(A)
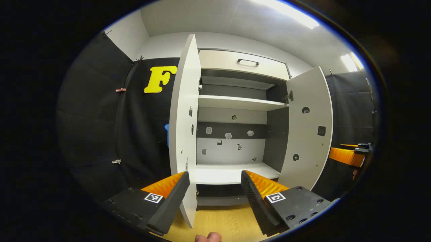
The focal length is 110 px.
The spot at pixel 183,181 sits 11.8 centimeters from the camera.
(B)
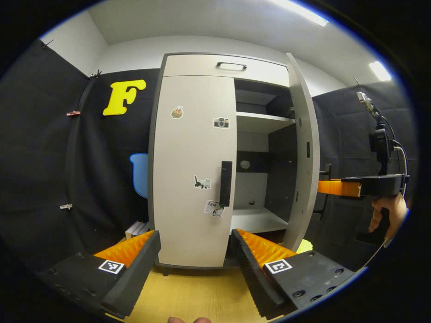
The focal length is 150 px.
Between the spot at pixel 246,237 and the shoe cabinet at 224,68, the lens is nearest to the spot at pixel 246,237.
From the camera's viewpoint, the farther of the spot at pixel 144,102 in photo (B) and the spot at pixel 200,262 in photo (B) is the spot at pixel 144,102 in photo (B).
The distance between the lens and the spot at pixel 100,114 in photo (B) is 73.0 centimeters.
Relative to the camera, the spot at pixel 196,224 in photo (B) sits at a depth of 44.7 centimeters.
